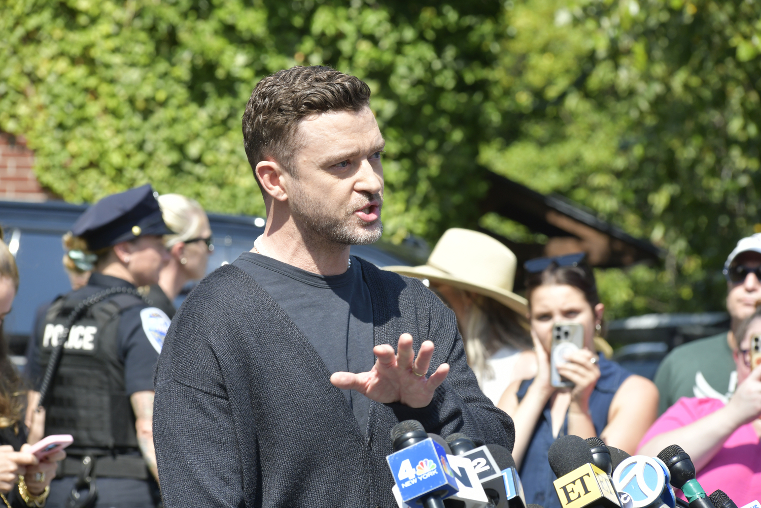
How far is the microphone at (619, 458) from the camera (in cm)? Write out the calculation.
Opposite edges: (613, 471), (630, 455)
Actual span across the line of sight ≈ 4.7 cm
Apparent span = sqrt((630 - 613)^2 + (471 - 455)^2) = 23 px
Focal length ≈ 2810 px
Depth = focal length * actual span / apparent span = 2810 * 4.7 / 23 = 574.2 cm
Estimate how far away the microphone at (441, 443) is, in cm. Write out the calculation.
Opposite edges: (429, 432), (451, 453)
Actual span across the line of sight ≈ 5.5 cm
Apparent span = sqrt((451 - 429)^2 + (453 - 432)^2) = 30 px
Depth = focal length * actual span / apparent span = 2810 * 5.5 / 30 = 515.2 cm
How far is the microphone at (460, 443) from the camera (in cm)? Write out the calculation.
Opposite edges: (451, 452), (473, 442)
Actual span across the line of sight ≈ 4.7 cm
Apparent span = sqrt((473 - 451)^2 + (452 - 442)^2) = 24 px
Depth = focal length * actual span / apparent span = 2810 * 4.7 / 24 = 550.3 cm
